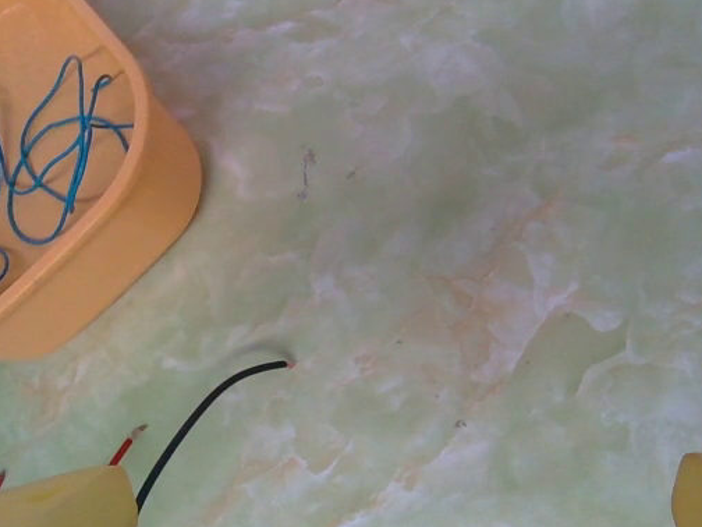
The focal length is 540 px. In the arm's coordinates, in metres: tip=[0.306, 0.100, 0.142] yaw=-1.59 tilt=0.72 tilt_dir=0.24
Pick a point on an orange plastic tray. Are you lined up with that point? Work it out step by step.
Orange plastic tray: pixel (16, 20)
Spot straight below the gripper: (474, 448)
Offset right in the image ≈ -0.250 m
Offset up in the image ≈ 0.242 m
Image right, in the arm's axes = (cos(yaw), sin(yaw)) = (cos(-1.59), sin(-1.59)) = (-0.019, -1.000)
Image up, in the arm's axes = (-sin(yaw), cos(yaw)) = (1.000, -0.019)
Move = offset right × image right + offset up × image up = -0.250 × (-0.019, -1.000) + 0.242 × (1.000, -0.019) = (0.247, 0.245) m
New position = tip + move = (0.306, 0.100) + (0.247, 0.245) = (0.553, 0.345) m
Length of the move = √(0.247² + 0.245²) = 0.348 m
Lined up (within 0.02 m)? 0.348 ≥ 0.02, so no
